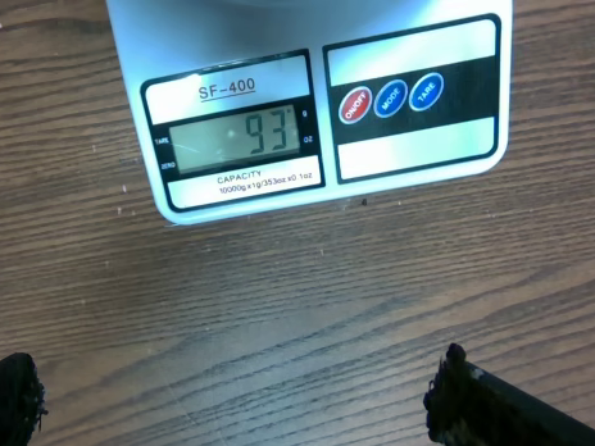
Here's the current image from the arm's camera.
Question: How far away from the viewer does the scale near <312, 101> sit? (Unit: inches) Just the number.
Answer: 6.6

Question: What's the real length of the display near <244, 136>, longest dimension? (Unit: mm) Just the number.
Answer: 51

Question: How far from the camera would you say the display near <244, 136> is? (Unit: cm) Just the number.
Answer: 17.3

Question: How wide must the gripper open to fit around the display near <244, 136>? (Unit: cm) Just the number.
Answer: 1.9

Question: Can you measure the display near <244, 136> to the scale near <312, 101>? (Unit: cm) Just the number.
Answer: 3.1

